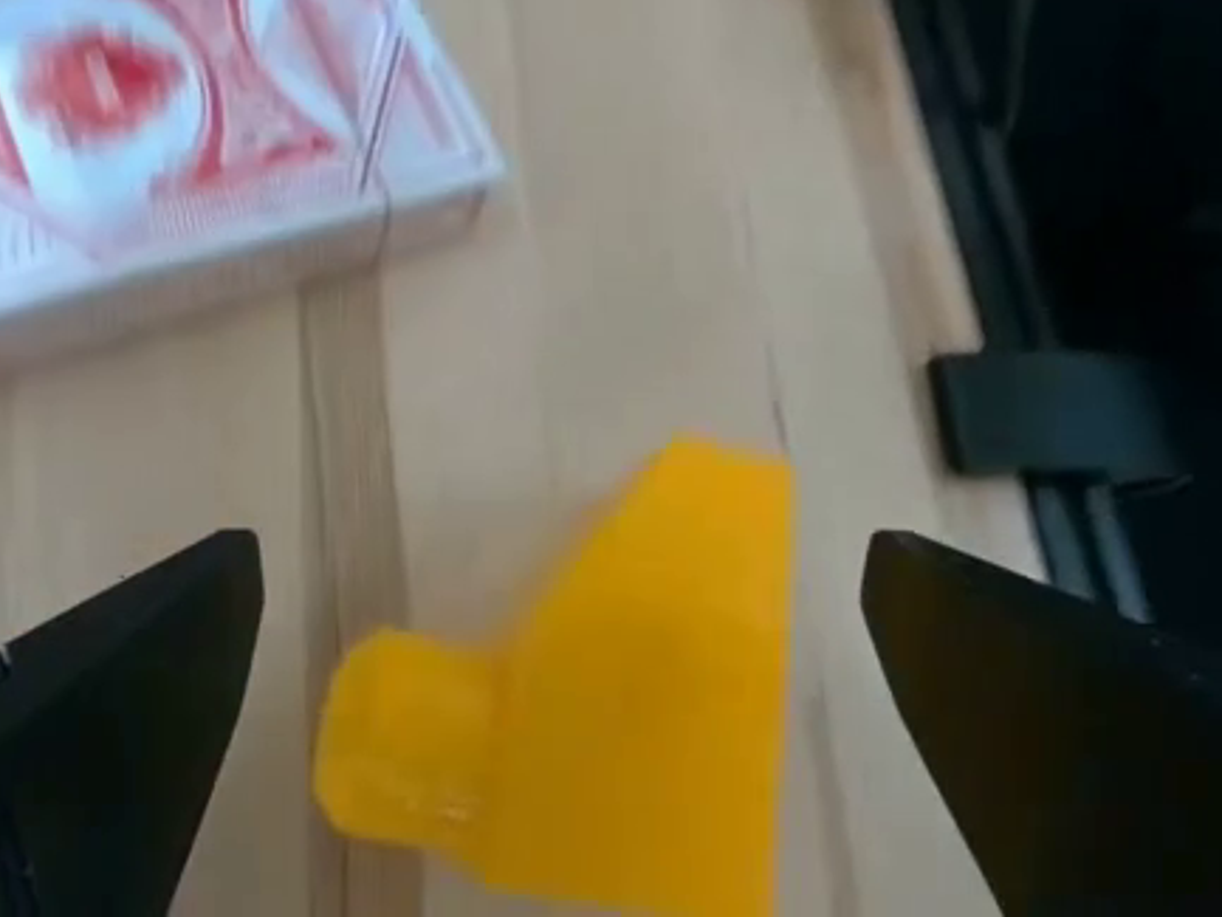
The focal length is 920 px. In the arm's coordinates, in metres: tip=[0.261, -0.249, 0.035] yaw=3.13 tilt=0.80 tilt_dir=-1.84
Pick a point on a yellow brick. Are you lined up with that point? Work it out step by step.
Yellow brick: pixel (596, 692)
Going straight down, the gripper lands at: (546, 598)
Offset right in the image ≈ 0.006 m
Offset up in the image ≈ -0.012 m
Image right, in the arm's axes = (cos(yaw), sin(yaw)) = (cos(3.13), sin(3.13)) = (-1.000, 0.012)
Image up, in the arm's axes = (-sin(yaw), cos(yaw)) = (-0.012, -1.000)
Move = offset right × image right + offset up × image up = 0.006 × (-1.000, 0.012) + (-0.012) × (-0.012, -1.000) = (-0.006, 0.012) m
Goal = tip + move = (0.261, -0.249) + (-0.006, 0.012) = (0.255, -0.237) m
Length of the move = √((-0.006)² + 0.012²) = 0.013 m
Lined up (within 0.02 m)? 0.013 < 0.02, so yes
